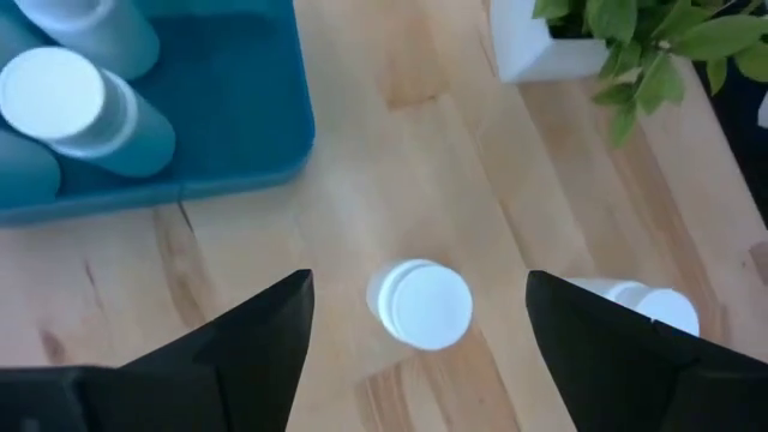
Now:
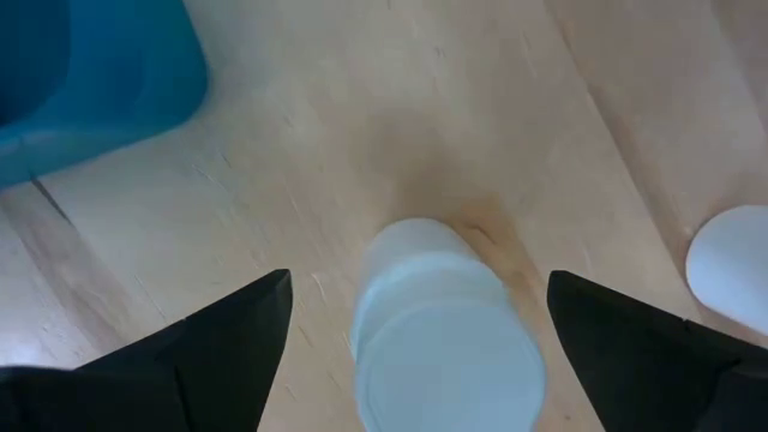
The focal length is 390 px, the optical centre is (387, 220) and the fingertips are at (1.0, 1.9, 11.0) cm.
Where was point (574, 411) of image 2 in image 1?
[487, 394]
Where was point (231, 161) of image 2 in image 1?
[305, 212]
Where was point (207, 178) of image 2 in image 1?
[288, 219]
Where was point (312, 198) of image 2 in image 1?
[349, 240]
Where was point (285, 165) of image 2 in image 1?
[337, 218]
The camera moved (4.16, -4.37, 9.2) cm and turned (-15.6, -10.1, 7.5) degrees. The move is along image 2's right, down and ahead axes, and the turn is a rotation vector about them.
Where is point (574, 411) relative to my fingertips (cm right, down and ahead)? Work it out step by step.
In image 1: (487, 394)
Lens distortion: small
Without the rotation = (487, 394) rotated by (15.6, 10.1, -7.5) degrees = (569, 267)
Shift in y = 267 - 411 = -144 px
Pixels from centre = 267 - 220 = 47 px
Depth = (focal length · move down - pixels from centre · move ahead) / shift = (390 · (-4.37) - 47 · 9.2) / (-144) = (-1704.3 - 432.4) / (-144) = -2136.7 / (-144) = 14.8 cm
Right of the camera = (x - centre x) · depth / focal length = (574 - 387) · 14.8 / 390 = 7.1 cm
Down from the camera = (y - centre y) · depth / focal length = (411 - 220) · 14.8 / 390 = 7.2 cm
From the fingertips = (right, down, depth) - fingertips = (7.1, 7.2, 14.8) - (1.0, 1.9, 11.0) = (6.1, 5.3, 3.8) cm
Would closing now pinch that exact spot? no
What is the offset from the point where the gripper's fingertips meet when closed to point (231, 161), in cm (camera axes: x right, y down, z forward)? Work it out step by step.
In image 1: (305, 212)
Lens distortion: small
Without the rotation = (305, 212) rotated by (15.6, 10.1, -7.5) degrees = (366, 111)
Shift in x = 366 - 231 = 135 px
Pixels from centre = 366 - 387 = -21 px
Depth = (focal length · move right - pixels from centre · move ahead) / shift = (390 · 4.16 - (-21) · 9.2) / 135 = (1622.4 - (-193.2)) / 135 = 1815.6 / 135 = 13.4 cm
Right of the camera = (x - centre x) · depth / focal length = (231 - 387) · 13.4 / 390 = -5.4 cm
Down from the camera = (y - centre y) · depth / focal length = (161 - 220) · 13.4 / 390 = -2.0 cm
From the fingertips = (right, down, depth) - fingertips = (-5.4, -2.0, 13.4) - (1.0, 1.9, 11.0) = (-6.4, -3.9, 2.4) cm
Would closing now pinch that exact spot? no
